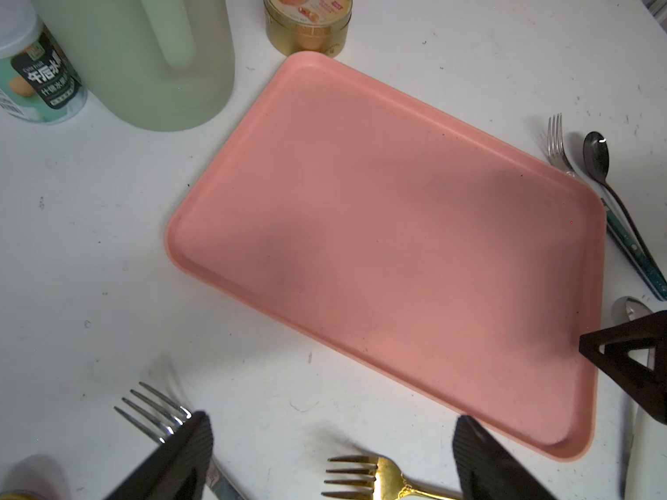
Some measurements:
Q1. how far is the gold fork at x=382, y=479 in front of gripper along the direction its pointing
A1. 2.4 in or so.

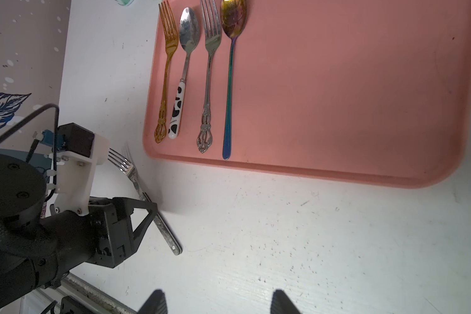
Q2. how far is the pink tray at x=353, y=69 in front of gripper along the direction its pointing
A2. 7.4 in or so.

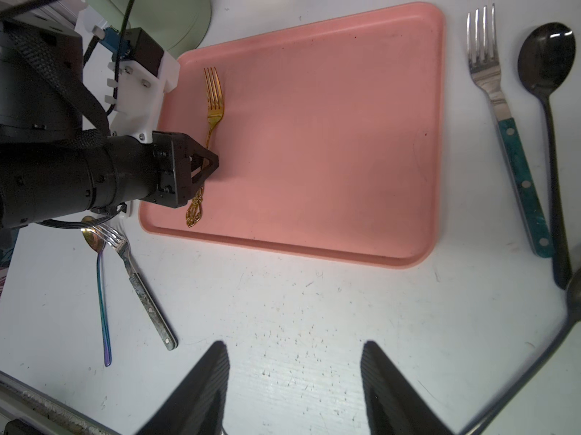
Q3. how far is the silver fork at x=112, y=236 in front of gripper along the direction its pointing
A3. 10.1 in or so.

